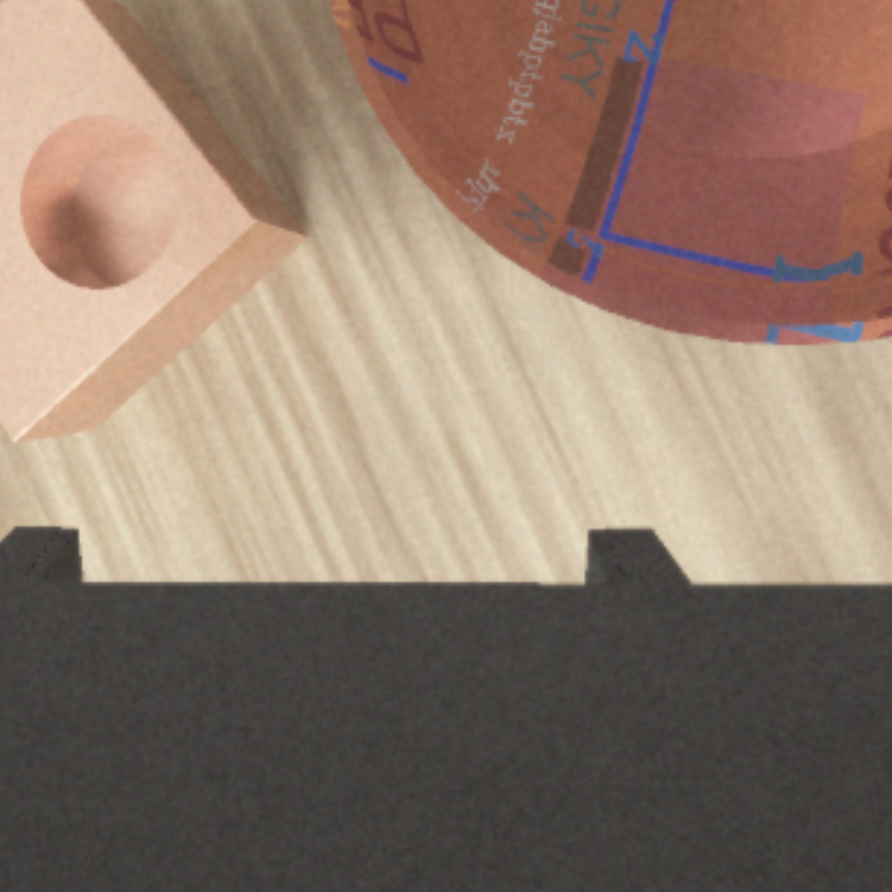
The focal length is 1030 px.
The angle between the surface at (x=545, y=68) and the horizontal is 33 degrees.
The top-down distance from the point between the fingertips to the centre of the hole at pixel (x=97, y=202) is 81 mm.
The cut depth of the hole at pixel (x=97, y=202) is 18 mm.
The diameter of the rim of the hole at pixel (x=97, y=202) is 32 mm.
